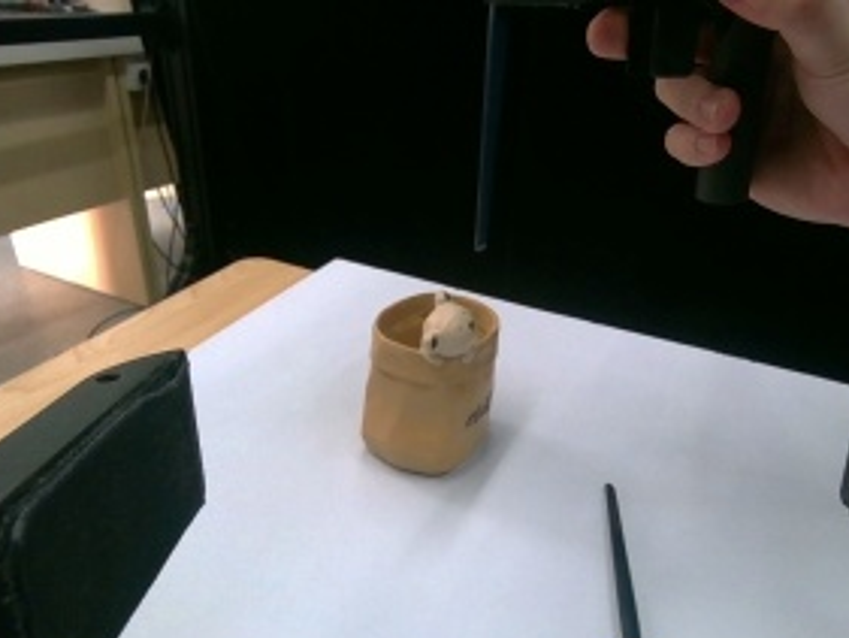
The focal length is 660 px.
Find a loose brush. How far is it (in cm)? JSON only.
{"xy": [626, 597], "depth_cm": 30.3}
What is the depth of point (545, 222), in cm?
103.6
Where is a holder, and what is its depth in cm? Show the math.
Location: (427, 388)
Edges: (369, 376), (489, 389)
Span in the image = √((489 - 369)² + (389 - 376)²) = 121 px
True span ≈ 6.7 cm
Distance from the camera = focal length × true span / span in the image = 660 × 6.7 / 121 = 36.5 cm
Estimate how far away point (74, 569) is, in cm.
6.5
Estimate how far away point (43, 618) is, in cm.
6.0
